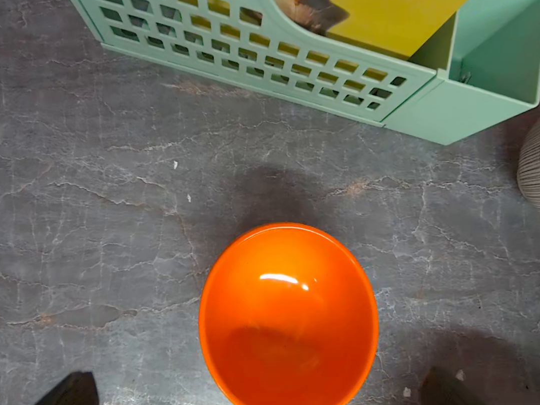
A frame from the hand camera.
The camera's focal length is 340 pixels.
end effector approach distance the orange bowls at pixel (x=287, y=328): 12 cm
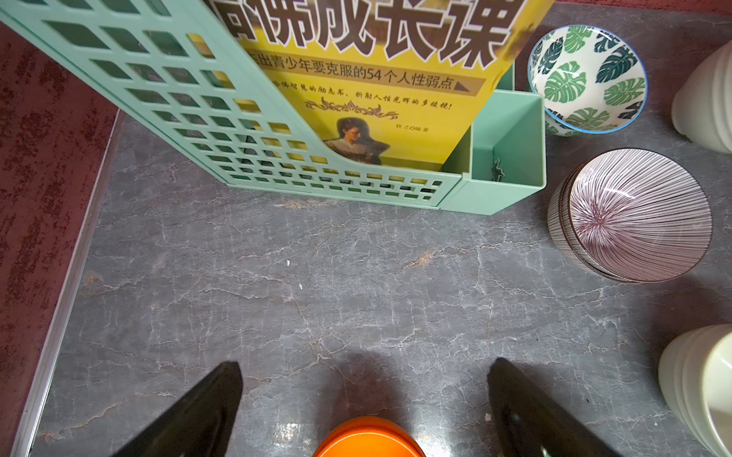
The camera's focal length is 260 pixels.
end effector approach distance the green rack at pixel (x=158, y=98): 12 cm
